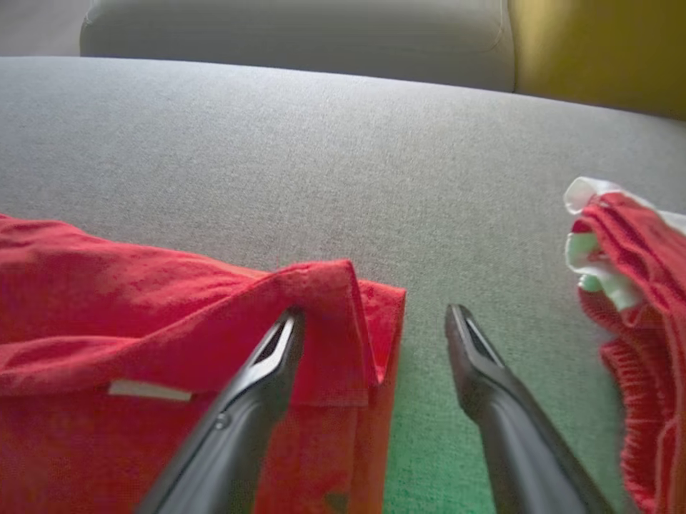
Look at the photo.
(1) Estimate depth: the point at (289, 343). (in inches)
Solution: 3.6
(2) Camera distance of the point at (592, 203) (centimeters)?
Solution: 13.8
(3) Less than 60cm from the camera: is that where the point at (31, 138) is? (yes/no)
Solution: yes
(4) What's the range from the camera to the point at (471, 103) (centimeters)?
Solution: 25.7
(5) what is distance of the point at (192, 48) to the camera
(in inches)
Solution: 17.8
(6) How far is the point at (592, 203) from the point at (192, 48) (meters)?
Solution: 0.490
